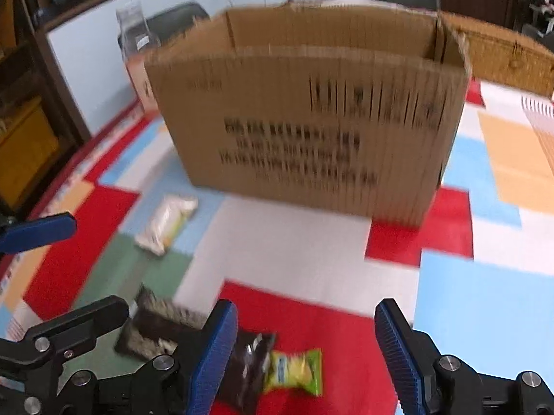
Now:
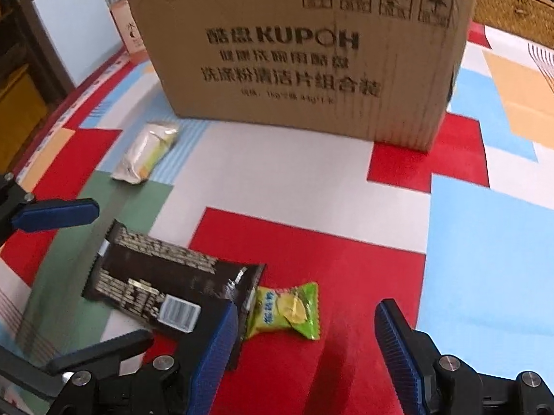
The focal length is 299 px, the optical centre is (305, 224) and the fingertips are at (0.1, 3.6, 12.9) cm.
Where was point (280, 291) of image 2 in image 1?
[290, 355]
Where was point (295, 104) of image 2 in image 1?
[303, 188]
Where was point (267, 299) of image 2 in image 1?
[280, 362]
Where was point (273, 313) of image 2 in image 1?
[284, 374]
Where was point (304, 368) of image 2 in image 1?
out of view
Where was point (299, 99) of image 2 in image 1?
[307, 185]
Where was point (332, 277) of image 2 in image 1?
[333, 344]
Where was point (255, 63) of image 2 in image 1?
[268, 152]
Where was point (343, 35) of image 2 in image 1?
[346, 136]
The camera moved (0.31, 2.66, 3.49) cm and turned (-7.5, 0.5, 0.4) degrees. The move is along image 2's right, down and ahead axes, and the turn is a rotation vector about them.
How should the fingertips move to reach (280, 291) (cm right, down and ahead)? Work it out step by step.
In image 1: (290, 355)
Lens distortion: too large to triangulate
Depth: about 15.9 cm
Right of the camera = (x - centre x) * depth / focal length = (280 - 305) * 15.9 / 299 = -1.3 cm
Down from the camera = (y - centre y) * depth / focal length = (291 - 224) * 15.9 / 299 = 3.6 cm
Offset = (right, down, depth) - fingertips = (-1.3, 3.6, 15.9) - (0.1, 3.6, 12.9) = (-1.4, 0.0, 3.0) cm
Between the fingers? no
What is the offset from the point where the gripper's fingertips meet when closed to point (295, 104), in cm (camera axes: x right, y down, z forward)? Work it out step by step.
In image 1: (303, 188)
Lens distortion: too large to triangulate
Depth: about 21.0 cm
Right of the camera: about -0.8 cm
Down from the camera: about -9.0 cm
Offset = (right, down, depth) - fingertips = (-0.8, -9.0, 21.0) - (0.1, 3.6, 12.9) = (-0.9, -12.6, 8.1) cm
Between the fingers? no
